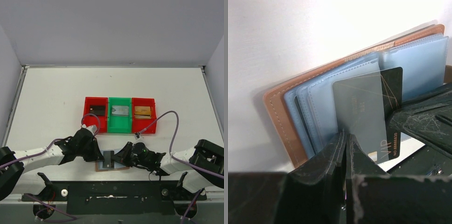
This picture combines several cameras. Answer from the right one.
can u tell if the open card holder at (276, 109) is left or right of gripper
Left
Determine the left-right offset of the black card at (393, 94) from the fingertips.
3.5 cm right
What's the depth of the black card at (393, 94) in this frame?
15.3 cm
